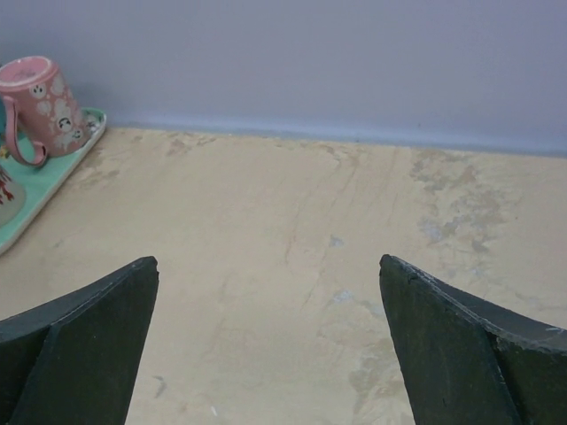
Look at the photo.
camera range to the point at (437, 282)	0.114m
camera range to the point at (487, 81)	0.493m
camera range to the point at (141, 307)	0.128m
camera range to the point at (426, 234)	0.441m
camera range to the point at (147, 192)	0.510m
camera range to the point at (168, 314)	0.389m
